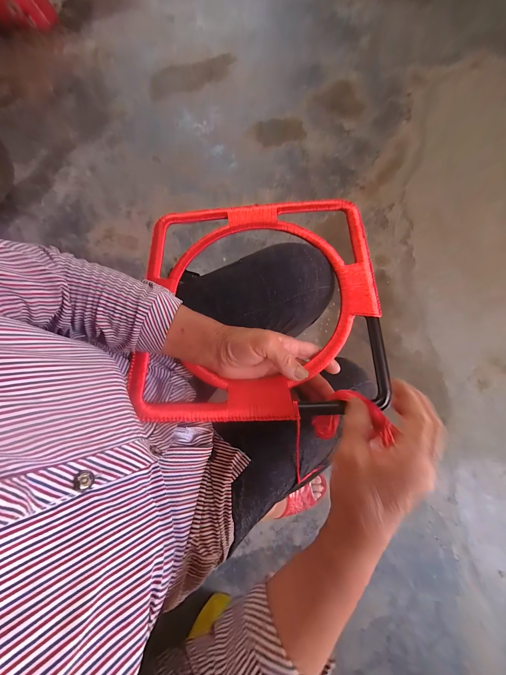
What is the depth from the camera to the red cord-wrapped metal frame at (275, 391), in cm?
35.0
